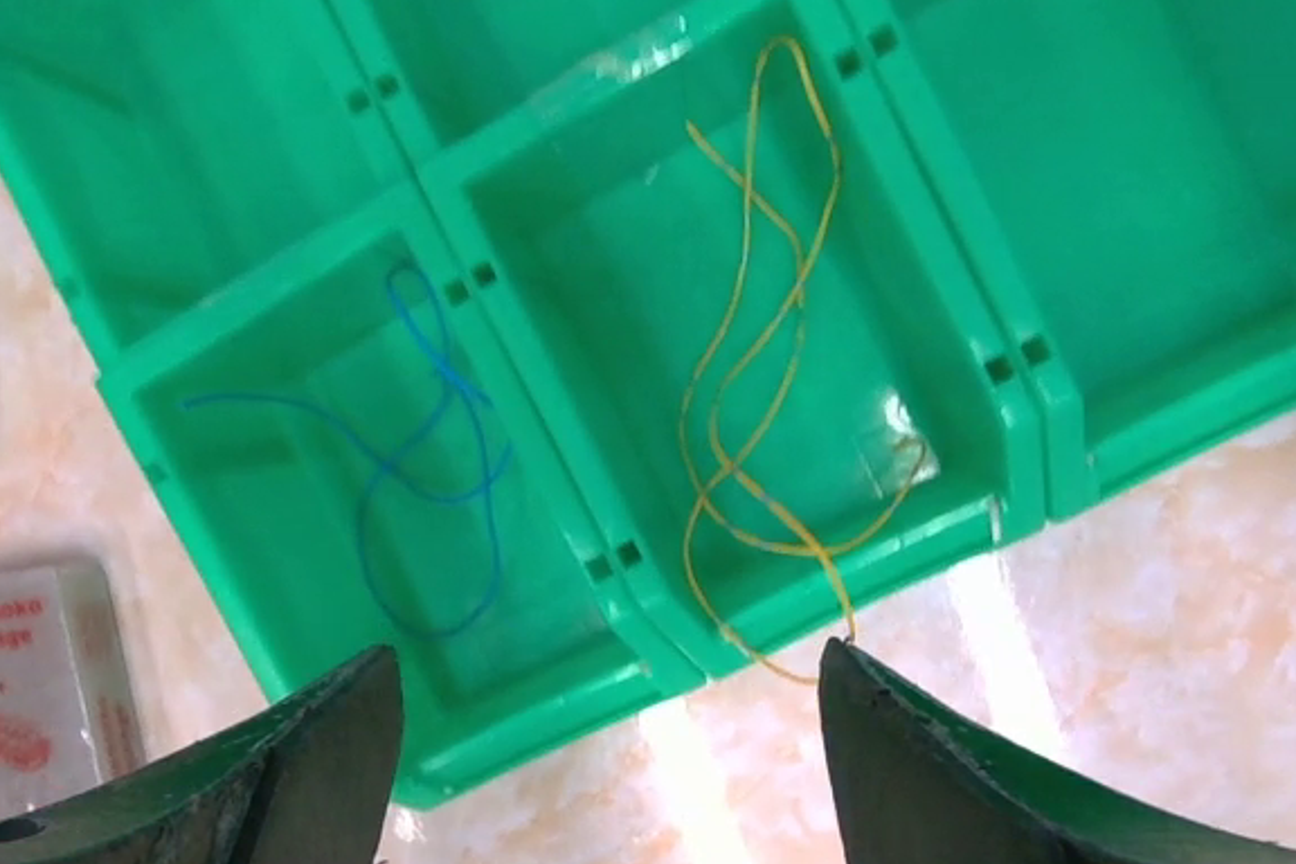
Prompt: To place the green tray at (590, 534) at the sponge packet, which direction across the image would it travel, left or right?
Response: Left

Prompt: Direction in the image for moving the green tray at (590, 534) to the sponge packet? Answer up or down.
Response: Down

